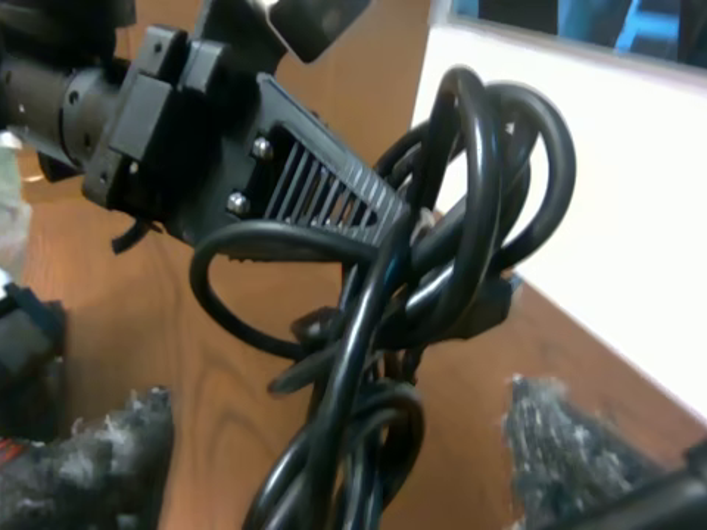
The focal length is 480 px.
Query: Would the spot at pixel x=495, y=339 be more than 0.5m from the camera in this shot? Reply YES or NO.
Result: YES
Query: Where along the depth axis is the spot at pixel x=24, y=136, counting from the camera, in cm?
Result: 21.0cm
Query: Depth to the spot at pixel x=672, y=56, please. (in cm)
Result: 65.5cm
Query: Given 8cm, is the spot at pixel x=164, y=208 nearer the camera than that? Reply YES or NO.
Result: NO
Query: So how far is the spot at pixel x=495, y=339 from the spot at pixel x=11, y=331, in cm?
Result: 59.9cm
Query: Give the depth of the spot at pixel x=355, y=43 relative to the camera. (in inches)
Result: 37.9in
